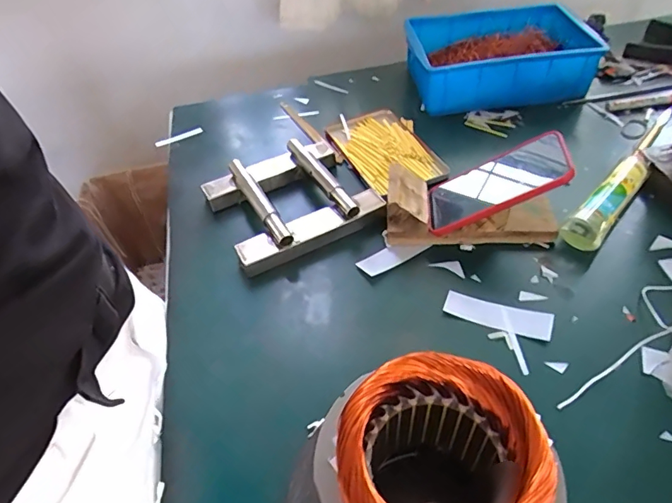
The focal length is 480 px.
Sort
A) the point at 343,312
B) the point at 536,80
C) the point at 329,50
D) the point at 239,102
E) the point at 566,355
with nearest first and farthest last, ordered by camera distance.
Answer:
the point at 566,355
the point at 343,312
the point at 536,80
the point at 329,50
the point at 239,102

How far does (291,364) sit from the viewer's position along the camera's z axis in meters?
0.493

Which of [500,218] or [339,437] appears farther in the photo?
[500,218]

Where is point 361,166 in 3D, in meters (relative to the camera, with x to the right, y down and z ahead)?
(0.037, -0.123, 0.693)

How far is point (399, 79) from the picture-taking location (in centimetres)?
83.8

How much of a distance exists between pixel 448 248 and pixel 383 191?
129 millimetres

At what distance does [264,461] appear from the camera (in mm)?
430

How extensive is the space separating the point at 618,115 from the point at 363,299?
1.760 feet

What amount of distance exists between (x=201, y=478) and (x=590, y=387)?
0.371 m

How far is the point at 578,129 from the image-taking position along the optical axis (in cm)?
74.2

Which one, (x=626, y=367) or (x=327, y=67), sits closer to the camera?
(x=626, y=367)

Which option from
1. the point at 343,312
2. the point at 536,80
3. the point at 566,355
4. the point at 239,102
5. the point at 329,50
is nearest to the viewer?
the point at 566,355

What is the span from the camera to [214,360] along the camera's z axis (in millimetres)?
513

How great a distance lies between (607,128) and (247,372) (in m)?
0.652

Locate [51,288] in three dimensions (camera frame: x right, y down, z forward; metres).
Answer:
(-0.166, 0.022, 0.278)

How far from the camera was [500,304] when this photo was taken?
1.707 ft

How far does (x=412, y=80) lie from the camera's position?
0.819 m

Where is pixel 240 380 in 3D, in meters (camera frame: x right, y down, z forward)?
(-0.099, 0.134, 0.492)

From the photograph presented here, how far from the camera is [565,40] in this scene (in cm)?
75.3

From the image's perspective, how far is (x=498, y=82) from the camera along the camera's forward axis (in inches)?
29.47

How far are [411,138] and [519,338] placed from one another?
0.352 metres

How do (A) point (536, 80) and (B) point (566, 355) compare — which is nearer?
(B) point (566, 355)

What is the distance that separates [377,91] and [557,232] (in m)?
0.440
